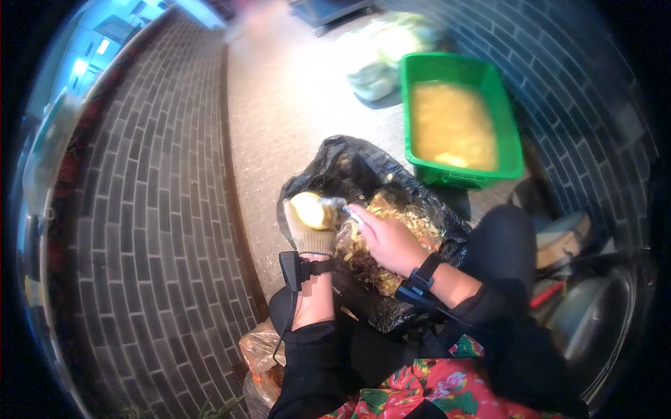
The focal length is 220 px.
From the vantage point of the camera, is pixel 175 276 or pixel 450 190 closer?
pixel 175 276

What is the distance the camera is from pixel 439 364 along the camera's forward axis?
0.268 meters

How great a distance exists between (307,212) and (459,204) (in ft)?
2.145

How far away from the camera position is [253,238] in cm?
103.6

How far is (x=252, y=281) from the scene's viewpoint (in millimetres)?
948

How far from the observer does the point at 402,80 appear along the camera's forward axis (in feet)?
2.047

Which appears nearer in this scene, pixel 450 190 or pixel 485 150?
pixel 485 150

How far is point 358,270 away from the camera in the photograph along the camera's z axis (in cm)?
72.5

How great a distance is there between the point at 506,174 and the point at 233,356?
44.72 inches

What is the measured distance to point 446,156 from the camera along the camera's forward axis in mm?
691

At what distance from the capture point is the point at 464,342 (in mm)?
308

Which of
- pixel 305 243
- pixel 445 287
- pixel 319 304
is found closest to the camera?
pixel 445 287

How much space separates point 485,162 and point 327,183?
0.567 metres

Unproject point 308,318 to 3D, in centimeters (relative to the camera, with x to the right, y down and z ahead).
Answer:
(-5.1, 18.3, 33.7)

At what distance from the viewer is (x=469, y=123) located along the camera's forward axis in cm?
64.5

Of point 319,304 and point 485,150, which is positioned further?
point 485,150

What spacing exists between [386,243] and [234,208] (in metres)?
0.960

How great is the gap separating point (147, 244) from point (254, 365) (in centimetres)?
52.4

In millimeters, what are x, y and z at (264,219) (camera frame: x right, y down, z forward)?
(-367, 34, 1027)

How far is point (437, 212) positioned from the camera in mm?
561

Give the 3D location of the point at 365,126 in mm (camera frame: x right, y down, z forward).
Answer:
(136, -418, 988)

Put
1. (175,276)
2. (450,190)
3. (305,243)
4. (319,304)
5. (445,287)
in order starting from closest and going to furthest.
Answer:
(445,287) → (319,304) → (305,243) → (175,276) → (450,190)

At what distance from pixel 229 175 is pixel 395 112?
0.963 meters
